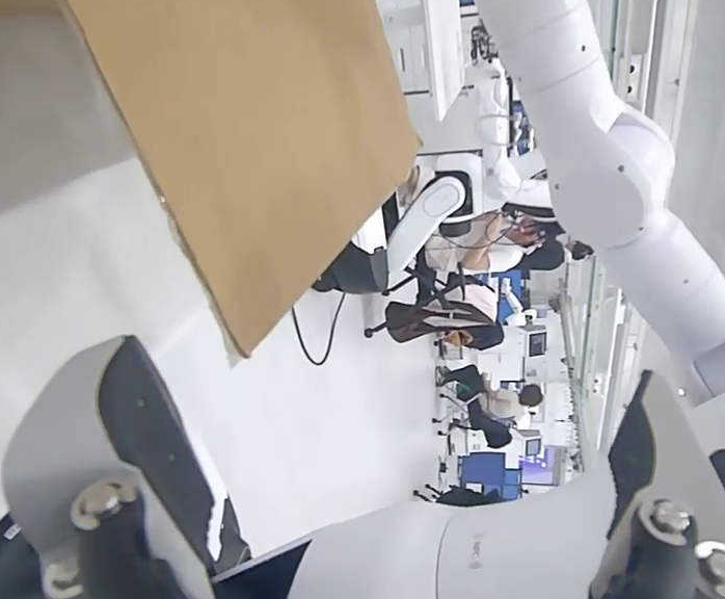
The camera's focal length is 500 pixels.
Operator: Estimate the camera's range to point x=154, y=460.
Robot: 94 mm
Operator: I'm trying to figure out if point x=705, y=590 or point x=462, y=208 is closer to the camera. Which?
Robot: point x=705, y=590
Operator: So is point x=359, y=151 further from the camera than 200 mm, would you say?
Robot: yes
